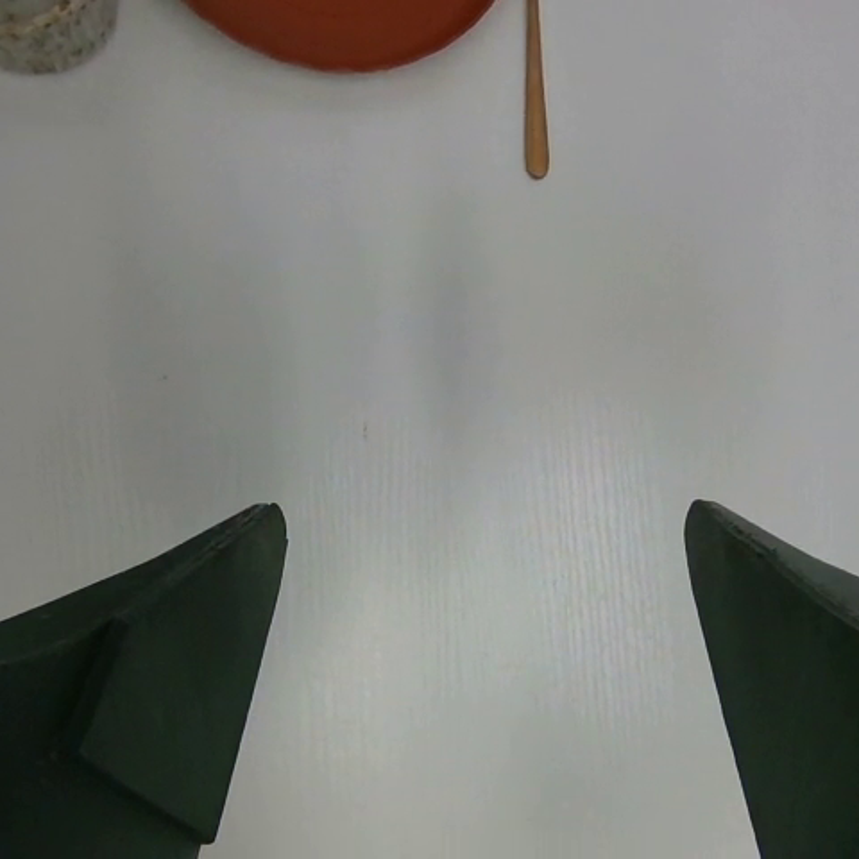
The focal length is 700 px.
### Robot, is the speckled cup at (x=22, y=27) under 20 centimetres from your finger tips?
Nope

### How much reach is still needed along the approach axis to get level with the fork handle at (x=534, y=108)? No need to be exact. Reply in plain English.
Only counting the approach direction, the fork handle at (x=534, y=108) is forward of the fingertip plane by 25 centimetres.

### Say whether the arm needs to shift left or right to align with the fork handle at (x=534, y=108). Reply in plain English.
From the hand's current position, the fork handle at (x=534, y=108) is to the right.

